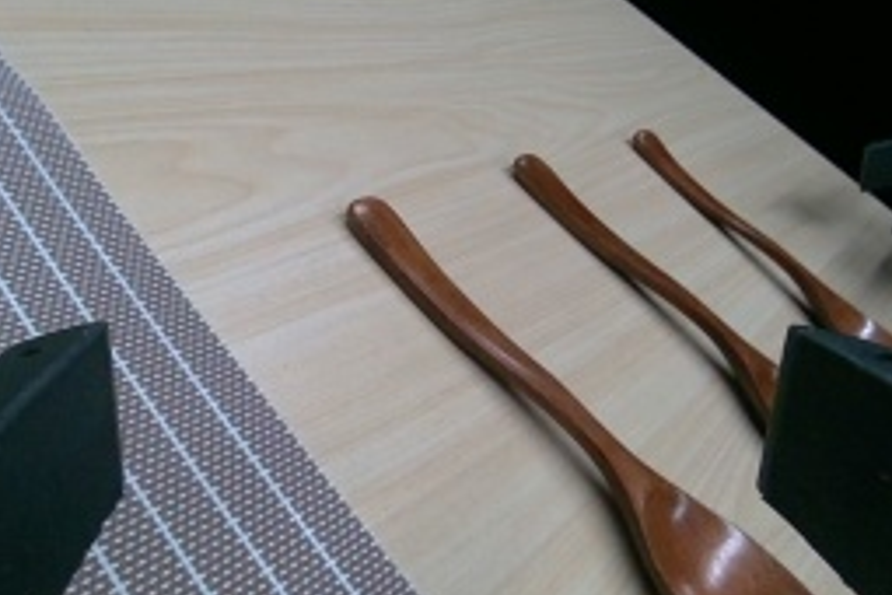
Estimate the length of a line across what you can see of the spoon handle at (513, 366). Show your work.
True size: about 11.8 cm
Opposite edges: (351, 204), (643, 496)
Apparent size = sqrt((643 - 351)^2 + (496 - 204)^2) = 413 px
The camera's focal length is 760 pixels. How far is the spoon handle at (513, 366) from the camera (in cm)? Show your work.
Depth = focal length * true size / apparent size = 760 * 11.8 / 413 = 21.7 cm
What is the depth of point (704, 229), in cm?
35.2
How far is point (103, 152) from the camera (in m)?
0.212
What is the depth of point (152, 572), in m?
0.140
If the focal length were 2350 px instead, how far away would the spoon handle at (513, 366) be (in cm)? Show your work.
Depth = focal length * true size / apparent size = 2350 * 11.8 / 413 = 67.1 cm
